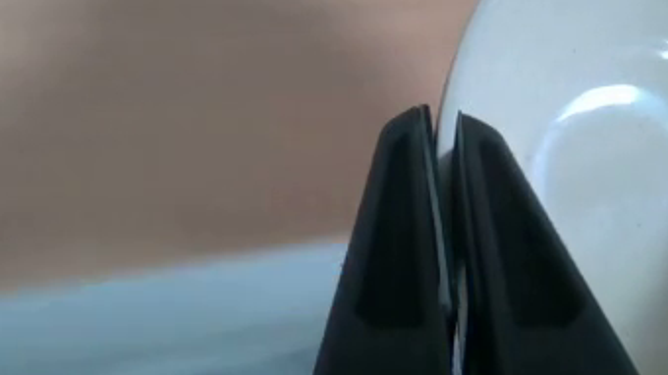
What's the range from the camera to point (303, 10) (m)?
roughly 0.278 m
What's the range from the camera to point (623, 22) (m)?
roughly 0.150 m
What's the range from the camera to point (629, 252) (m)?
roughly 0.165 m
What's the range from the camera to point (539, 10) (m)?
roughly 0.138 m
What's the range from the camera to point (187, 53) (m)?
roughly 0.261 m
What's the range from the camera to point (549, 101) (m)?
roughly 0.157 m
